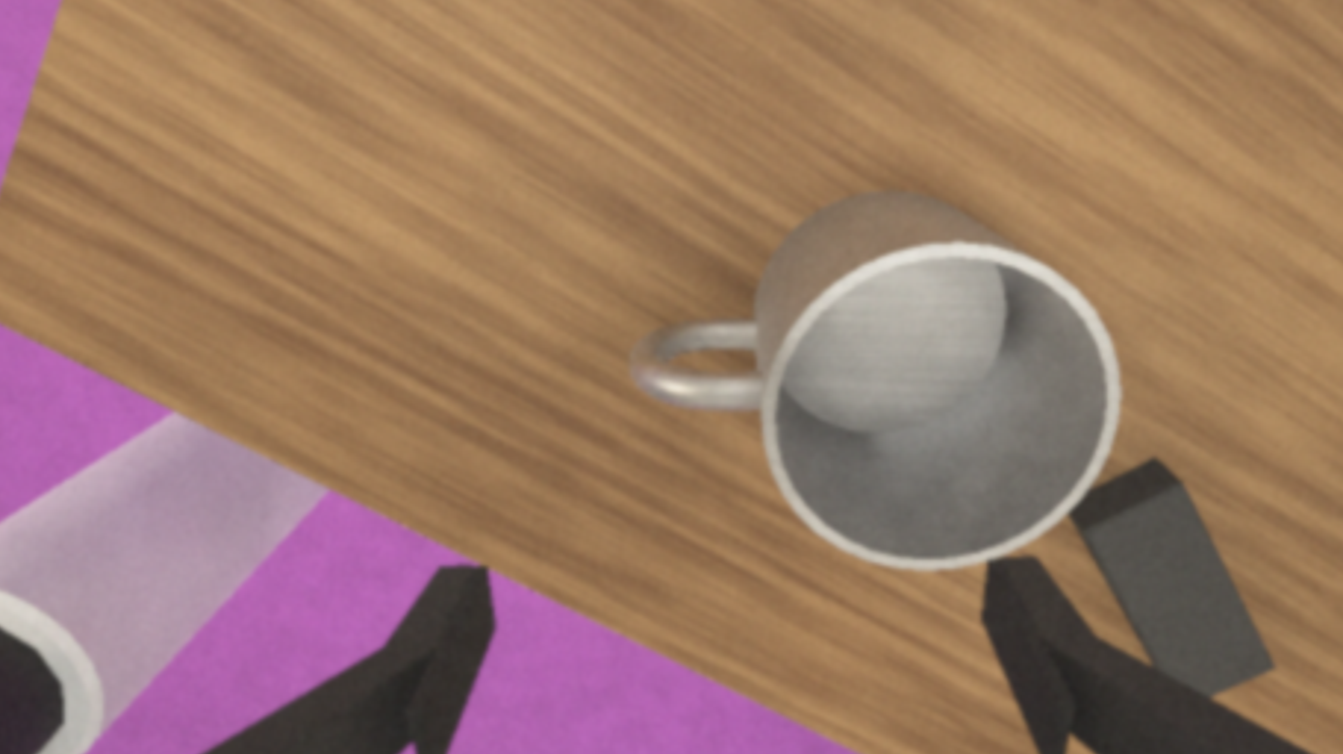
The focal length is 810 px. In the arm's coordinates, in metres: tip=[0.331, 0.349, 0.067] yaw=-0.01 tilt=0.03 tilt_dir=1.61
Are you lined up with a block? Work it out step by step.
Block: at (1170, 578)
Where the gripper would land: (733, 330)
Error right in the picture: about 0.150 m
Error up in the picture: about -0.088 m
Picture right, in the arm's axes = (cos(yaw), sin(yaw)) = (cos(-0.01), sin(-0.01)) = (1.000, -0.010)
Picture up, in the arm's axes = (-sin(yaw), cos(yaw)) = (0.010, 1.000)
Move = error right * picture right + error up * picture up = 0.150 * (1.000, -0.010) + (-0.088) * (0.010, 1.000) = (0.149, -0.089) m
New position = tip + move = (0.331, 0.349) + (0.149, -0.089) = (0.480, 0.260) m
Distance to move = sqrt(0.149^2 + (-0.089)^2) = 0.174 m
Lined up (within 0.02 m)? 0.174 >= 0.02, so no
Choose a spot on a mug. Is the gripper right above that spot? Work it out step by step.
Mug: at (911, 381)
Where the gripper would land: (733, 330)
Error right in the picture: about 0.061 m
Error up in the picture: about -0.018 m
Picture right, in the arm's axes = (cos(yaw), sin(yaw)) = (cos(-0.01), sin(-0.01)) = (1.000, -0.010)
Picture up, in the arm's axes = (-sin(yaw), cos(yaw)) = (0.010, 1.000)
Move = error right * picture right + error up * picture up = 0.061 * (1.000, -0.010) + (-0.018) * (0.010, 1.000) = (0.061, -0.019) m
New position = tip + move = (0.331, 0.349) + (0.061, -0.019) = (0.392, 0.330) m
Distance to move = sqrt(0.061^2 + (-0.019)^2) = 0.064 m
Lined up (within 0.02 m)? 0.064 >= 0.02, so no
